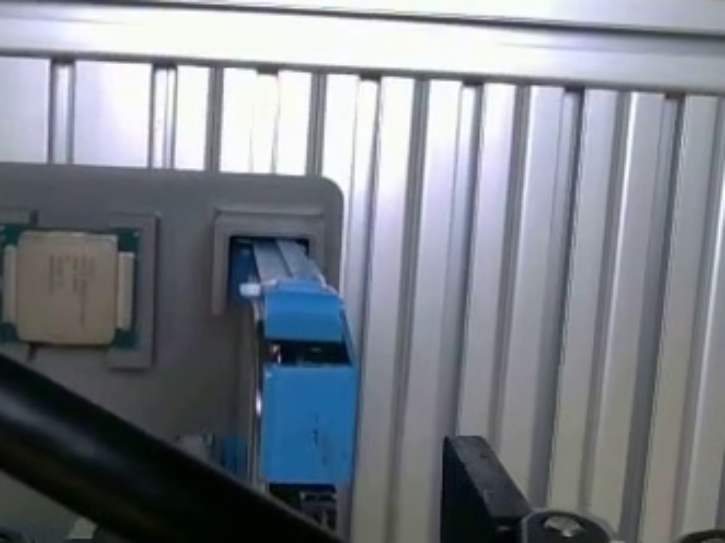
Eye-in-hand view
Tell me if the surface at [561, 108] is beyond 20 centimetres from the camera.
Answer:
yes
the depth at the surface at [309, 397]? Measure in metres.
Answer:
It's about 0.181 metres away.
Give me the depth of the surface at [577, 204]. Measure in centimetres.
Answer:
That's 35.1 centimetres.
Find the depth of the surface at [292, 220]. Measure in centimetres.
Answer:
That's 32.0 centimetres.
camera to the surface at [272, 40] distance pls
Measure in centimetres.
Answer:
Roughly 32.7 centimetres from the viewpoint.
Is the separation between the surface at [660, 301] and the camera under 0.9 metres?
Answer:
yes
